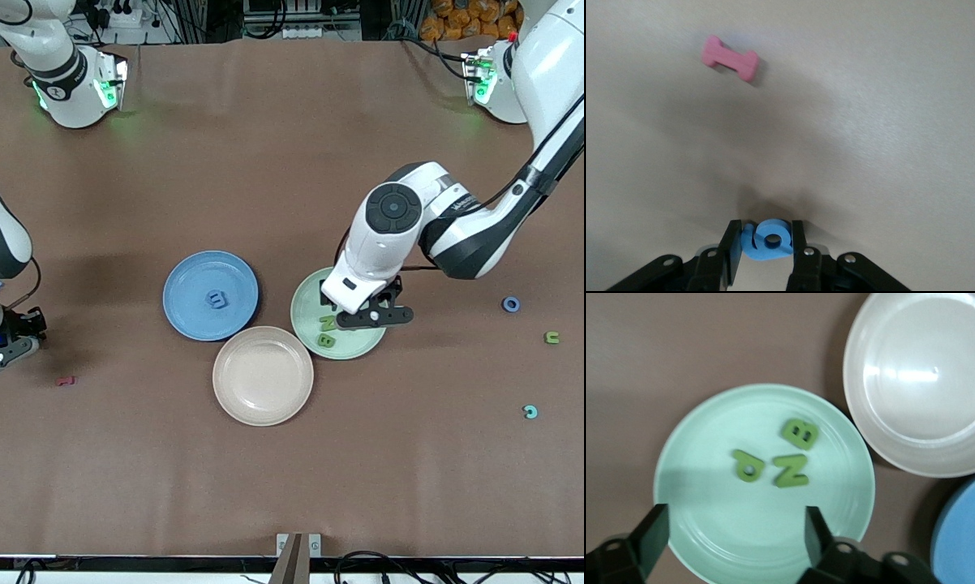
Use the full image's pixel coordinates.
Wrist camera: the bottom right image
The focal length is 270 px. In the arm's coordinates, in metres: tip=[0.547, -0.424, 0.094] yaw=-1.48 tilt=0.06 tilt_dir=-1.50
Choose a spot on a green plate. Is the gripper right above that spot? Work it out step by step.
Green plate: pixel (703, 527)
Going straight down, the gripper lands at: (737, 477)
Error right in the picture: about -0.035 m
Error up in the picture: about -0.049 m
Picture right, in the arm's axes = (cos(yaw), sin(yaw)) = (cos(-1.48), sin(-1.48)) = (0.091, -0.996)
Picture up, in the arm's axes = (-sin(yaw), cos(yaw)) = (0.996, 0.091)
Move = error right * picture right + error up * picture up = -0.035 * (0.091, -0.996) + (-0.049) * (0.996, 0.091) = (-0.052, 0.030) m
Target = tip + move = (0.547, -0.424) + (-0.052, 0.030) = (0.495, -0.394) m
Length of the move = sqrt((-0.052)^2 + 0.030^2) = 0.060 m
Lined up (within 0.02 m)? 0.060 >= 0.02, so no
